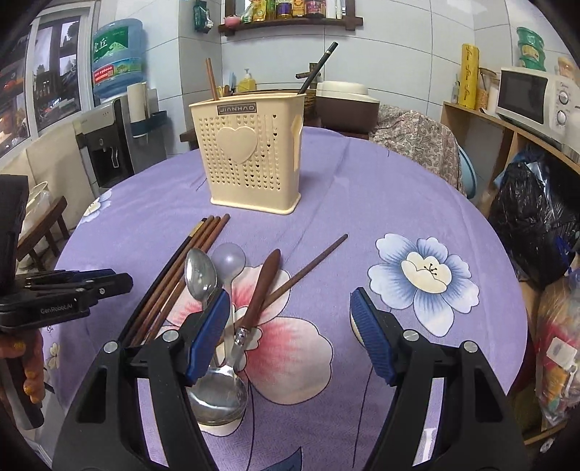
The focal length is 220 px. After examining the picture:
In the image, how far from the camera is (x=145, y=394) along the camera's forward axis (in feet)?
0.375

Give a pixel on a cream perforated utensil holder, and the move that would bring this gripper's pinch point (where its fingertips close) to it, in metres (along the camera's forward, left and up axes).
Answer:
(253, 159), offset (0.135, 0.047, 0.128)

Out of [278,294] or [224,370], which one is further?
[278,294]

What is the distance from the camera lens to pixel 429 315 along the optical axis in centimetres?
17.1

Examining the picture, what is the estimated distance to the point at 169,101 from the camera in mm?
800

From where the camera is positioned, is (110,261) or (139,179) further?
(139,179)

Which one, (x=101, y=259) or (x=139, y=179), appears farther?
(x=139, y=179)

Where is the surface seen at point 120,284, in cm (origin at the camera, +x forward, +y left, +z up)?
(15.3, 15.1, -4.6)

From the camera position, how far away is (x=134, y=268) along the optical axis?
0.723 feet

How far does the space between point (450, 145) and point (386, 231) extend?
0.702 metres

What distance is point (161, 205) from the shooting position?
1.088 ft

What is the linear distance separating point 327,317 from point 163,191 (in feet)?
1.204

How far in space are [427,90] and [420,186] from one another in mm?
994

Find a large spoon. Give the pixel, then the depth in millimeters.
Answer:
[217,395], 104 millimeters

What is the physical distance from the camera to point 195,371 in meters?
0.061

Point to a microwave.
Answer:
(533, 98)

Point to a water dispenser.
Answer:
(105,156)

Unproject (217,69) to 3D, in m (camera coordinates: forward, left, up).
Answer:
(0.965, 0.418, 0.937)

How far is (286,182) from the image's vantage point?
0.906ft

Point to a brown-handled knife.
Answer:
(259, 290)

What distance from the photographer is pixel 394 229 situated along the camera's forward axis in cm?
27.3

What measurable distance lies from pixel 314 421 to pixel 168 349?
117 millimetres
